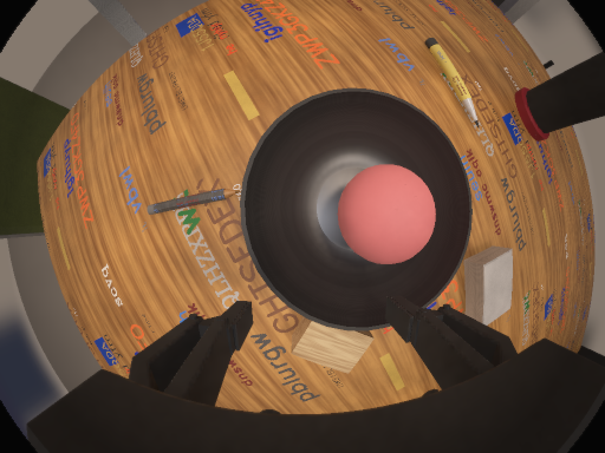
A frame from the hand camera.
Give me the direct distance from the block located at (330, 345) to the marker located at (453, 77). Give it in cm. around 29.9 centimetres
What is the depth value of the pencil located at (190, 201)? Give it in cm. around 16.5 centimetres
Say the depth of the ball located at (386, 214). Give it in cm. around 10.7 centimetres
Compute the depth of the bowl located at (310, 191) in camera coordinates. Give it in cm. around 17.0 centimetres
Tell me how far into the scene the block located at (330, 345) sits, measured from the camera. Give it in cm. around 14.7 centimetres
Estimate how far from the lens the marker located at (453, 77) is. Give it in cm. around 16.1 centimetres
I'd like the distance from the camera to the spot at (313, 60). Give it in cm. around 17.1 centimetres
